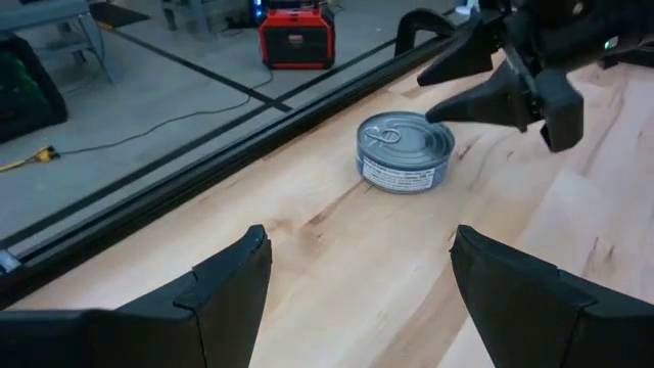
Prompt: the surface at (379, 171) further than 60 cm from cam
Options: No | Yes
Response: No

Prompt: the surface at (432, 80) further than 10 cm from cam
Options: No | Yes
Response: Yes

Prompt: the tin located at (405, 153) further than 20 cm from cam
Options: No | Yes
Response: Yes

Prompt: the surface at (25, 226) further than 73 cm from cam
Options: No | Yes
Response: Yes

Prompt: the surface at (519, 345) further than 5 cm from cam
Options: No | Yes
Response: Yes

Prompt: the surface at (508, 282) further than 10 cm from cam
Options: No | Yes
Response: No

